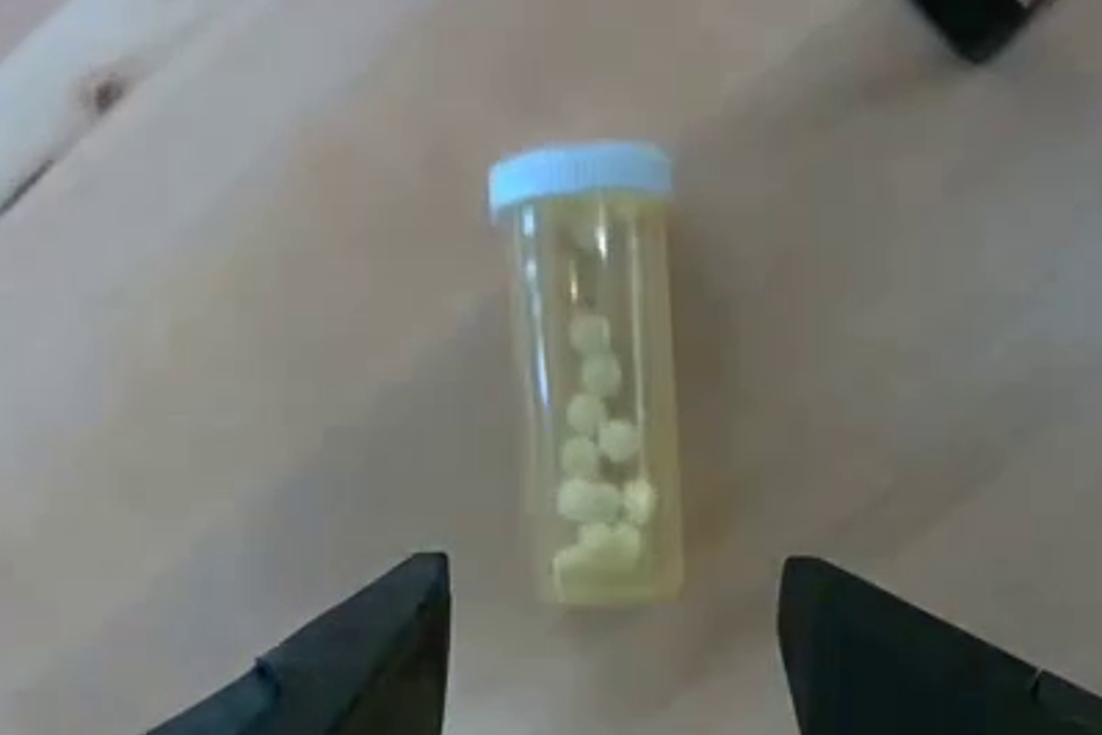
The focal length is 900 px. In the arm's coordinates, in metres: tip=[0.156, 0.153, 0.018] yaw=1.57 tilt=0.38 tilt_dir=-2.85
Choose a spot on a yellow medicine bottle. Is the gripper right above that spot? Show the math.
Yellow medicine bottle: at (592, 385)
Spot straight below the gripper: (638, 568)
Gap right in the picture ≈ -0.008 m
Gap up in the picture ≈ 0.029 m
Picture right, in the arm's axes = (cos(yaw), sin(yaw)) = (cos(1.57), sin(1.57)) = (0.001, 1.000)
Picture up, in the arm's axes = (-sin(yaw), cos(yaw)) = (-1.000, 0.001)
Move = gap right × picture right + gap up × picture up = -0.008 × (0.001, 1.000) + 0.029 × (-1.000, 0.001) = (-0.029, -0.008) m
New position = tip + move = (0.156, 0.153) + (-0.029, -0.008) = (0.127, 0.145) m
Length of the move = √((-0.029)² + (-0.008)²) = 0.030 m
Lined up (within 0.02 m)? 0.030 ≥ 0.02, so no
